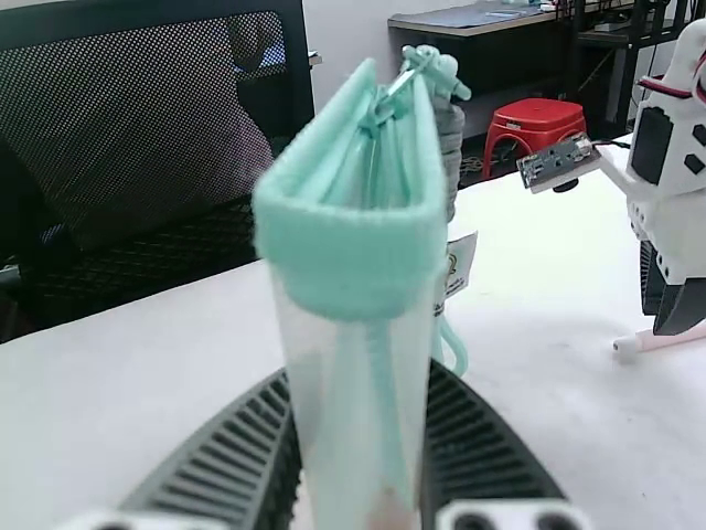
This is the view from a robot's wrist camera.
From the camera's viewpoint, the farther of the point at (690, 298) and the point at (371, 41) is the point at (371, 41).
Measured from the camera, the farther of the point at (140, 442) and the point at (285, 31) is the point at (285, 31).
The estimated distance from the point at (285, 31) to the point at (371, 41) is 1.661 m.
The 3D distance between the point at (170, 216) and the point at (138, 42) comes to 0.226 m.
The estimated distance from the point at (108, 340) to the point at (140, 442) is 0.129 m.
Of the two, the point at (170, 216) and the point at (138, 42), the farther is the point at (170, 216).
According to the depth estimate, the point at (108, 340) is 0.410 m from the camera.
